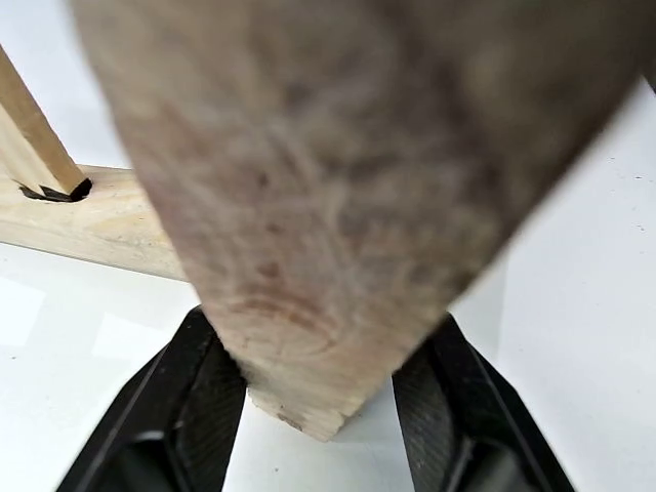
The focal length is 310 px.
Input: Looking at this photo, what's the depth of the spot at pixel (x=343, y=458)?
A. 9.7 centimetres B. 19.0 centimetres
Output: A
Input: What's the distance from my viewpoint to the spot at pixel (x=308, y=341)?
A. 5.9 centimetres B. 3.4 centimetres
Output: A
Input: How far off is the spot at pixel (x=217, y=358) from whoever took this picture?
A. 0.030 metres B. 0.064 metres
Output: B
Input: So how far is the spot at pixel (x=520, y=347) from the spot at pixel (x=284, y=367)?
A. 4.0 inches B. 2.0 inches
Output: A
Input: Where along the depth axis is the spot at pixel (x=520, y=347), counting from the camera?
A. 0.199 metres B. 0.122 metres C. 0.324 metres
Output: B
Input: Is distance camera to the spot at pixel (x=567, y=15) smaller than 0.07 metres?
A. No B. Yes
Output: B
